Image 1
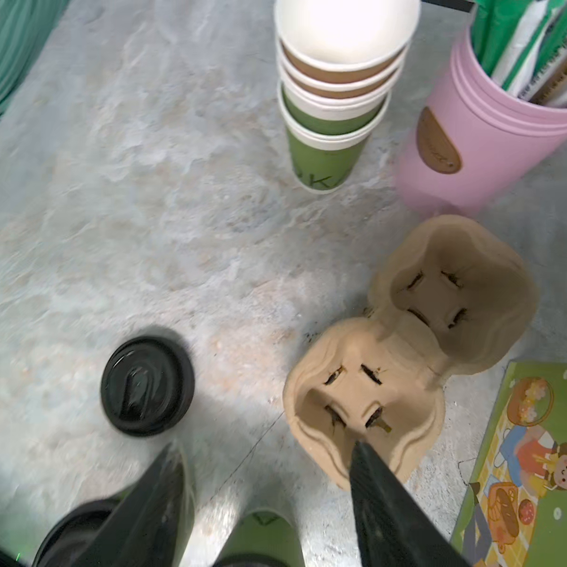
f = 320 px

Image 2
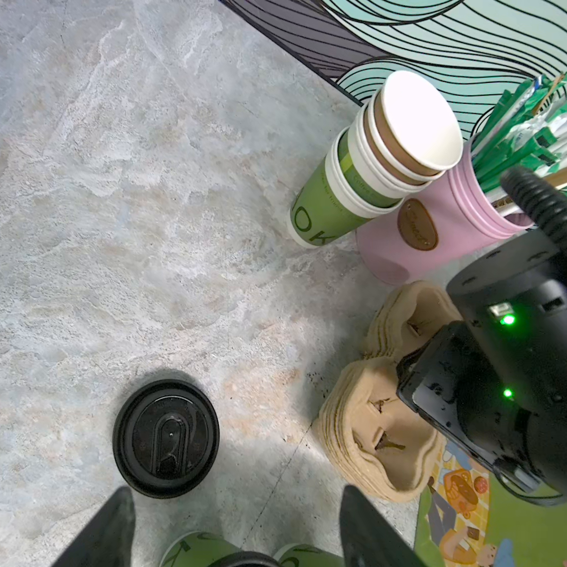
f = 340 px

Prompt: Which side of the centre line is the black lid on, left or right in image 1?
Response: left

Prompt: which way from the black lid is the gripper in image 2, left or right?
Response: right

